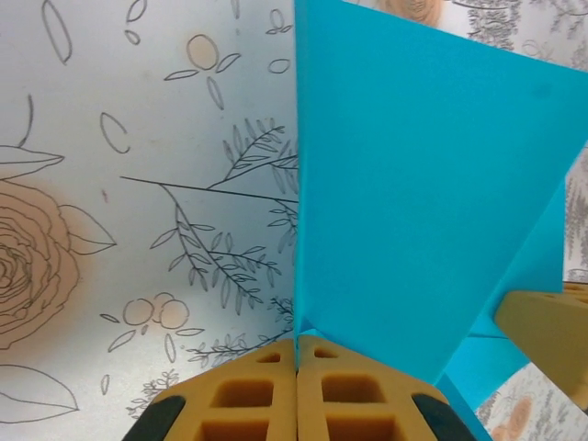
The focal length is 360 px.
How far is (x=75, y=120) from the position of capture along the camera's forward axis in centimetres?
8.8

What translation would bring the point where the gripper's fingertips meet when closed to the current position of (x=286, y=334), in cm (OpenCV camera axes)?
(-0.3, 0.8, 4.3)

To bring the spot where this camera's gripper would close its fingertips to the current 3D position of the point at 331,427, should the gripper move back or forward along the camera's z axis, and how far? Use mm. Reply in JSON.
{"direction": "back", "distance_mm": 35}

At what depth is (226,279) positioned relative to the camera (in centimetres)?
11.8

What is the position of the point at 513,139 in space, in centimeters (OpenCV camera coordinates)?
(8.4, -3.1, 13.5)

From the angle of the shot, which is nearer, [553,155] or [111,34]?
[111,34]

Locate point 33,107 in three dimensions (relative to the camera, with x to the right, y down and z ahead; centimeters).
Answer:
(-5.9, -2.6, 8.3)

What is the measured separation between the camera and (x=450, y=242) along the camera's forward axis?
134 mm

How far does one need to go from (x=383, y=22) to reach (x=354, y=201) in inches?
2.48

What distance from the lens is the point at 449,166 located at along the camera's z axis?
131mm

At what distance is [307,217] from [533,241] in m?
0.092

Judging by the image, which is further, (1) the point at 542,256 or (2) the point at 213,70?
(1) the point at 542,256

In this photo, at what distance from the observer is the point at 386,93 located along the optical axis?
125 millimetres

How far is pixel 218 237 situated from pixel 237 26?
0.210 feet

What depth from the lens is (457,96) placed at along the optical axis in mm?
130

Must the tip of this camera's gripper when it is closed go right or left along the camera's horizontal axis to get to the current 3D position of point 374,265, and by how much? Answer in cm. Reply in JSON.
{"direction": "right", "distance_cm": 2.8}

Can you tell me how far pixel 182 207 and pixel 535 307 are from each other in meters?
0.133

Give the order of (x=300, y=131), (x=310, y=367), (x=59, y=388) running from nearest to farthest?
(x=310, y=367)
(x=59, y=388)
(x=300, y=131)

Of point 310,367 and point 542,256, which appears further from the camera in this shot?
point 542,256

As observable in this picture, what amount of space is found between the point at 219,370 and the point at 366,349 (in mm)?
76

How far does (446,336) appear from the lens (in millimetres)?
137

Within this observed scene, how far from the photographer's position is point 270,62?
0.115 meters

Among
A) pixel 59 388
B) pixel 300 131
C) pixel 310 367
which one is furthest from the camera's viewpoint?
pixel 300 131

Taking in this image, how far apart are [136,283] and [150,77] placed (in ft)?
0.186

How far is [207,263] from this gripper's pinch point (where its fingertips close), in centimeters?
4.1

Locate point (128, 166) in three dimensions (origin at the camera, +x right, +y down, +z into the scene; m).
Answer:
(-0.043, -0.014, 0.096)

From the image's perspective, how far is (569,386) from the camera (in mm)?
123
